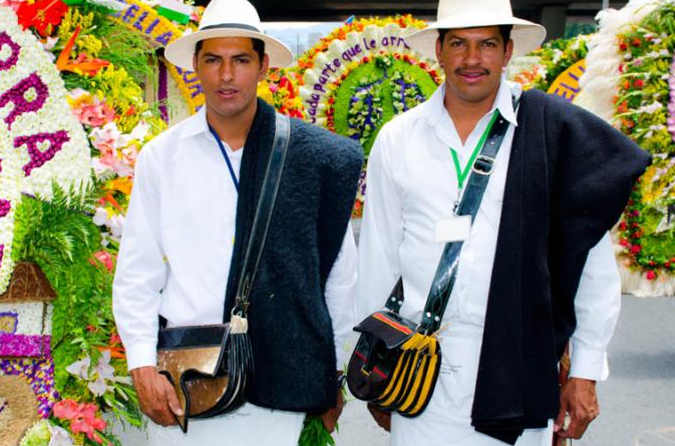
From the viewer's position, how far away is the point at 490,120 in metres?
2.27

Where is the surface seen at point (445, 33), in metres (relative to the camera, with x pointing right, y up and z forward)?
(0.30, 0.53, 2.29)

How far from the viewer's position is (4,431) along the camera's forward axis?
2557mm

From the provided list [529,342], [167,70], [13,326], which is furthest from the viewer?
[167,70]

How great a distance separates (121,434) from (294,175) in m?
2.69

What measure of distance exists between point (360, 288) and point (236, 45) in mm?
775

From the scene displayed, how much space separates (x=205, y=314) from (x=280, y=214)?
333 millimetres

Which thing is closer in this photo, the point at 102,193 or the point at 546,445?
the point at 546,445

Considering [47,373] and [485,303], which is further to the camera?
[47,373]

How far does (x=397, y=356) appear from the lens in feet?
7.03

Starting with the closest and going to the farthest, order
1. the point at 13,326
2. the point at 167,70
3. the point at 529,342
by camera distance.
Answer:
the point at 529,342 → the point at 13,326 → the point at 167,70

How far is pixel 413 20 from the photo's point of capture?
8.20 m

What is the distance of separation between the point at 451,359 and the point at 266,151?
760mm

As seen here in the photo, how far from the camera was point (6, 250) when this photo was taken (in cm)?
253

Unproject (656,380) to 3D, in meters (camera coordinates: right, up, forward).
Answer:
(1.97, -0.97, 4.98)

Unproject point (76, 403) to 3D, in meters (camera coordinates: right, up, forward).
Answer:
(-0.84, -0.58, 2.62)

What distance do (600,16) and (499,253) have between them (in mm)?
3923

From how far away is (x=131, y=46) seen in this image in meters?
3.01

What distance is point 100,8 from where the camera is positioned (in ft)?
9.25

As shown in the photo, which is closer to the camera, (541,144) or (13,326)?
(541,144)

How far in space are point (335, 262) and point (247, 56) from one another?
0.62m

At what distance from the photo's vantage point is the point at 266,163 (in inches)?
86.8

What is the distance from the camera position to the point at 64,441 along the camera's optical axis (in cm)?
258
